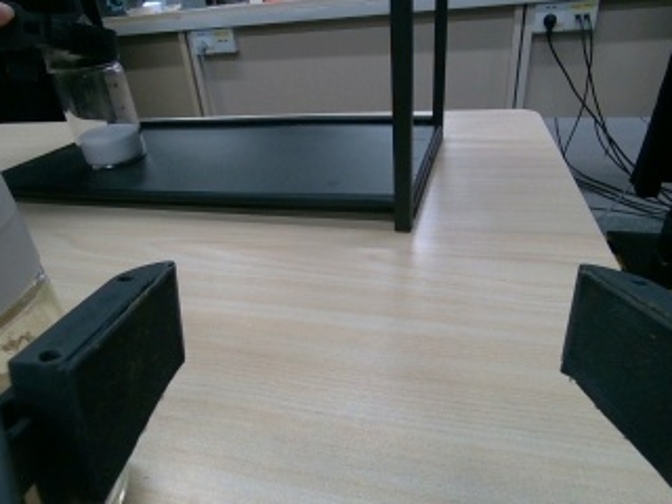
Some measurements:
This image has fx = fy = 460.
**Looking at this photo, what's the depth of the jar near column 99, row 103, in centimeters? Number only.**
38.7

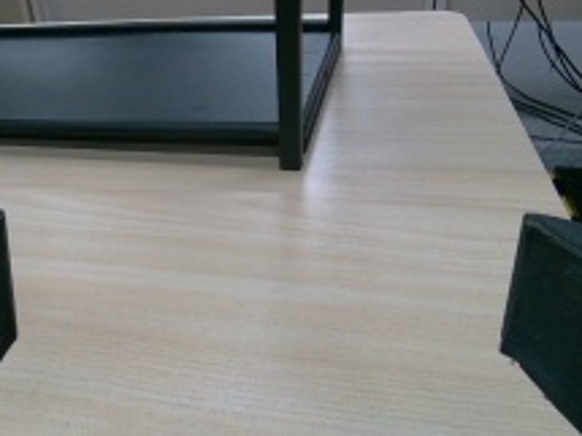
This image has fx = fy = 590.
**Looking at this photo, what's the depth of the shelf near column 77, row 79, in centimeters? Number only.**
38.1

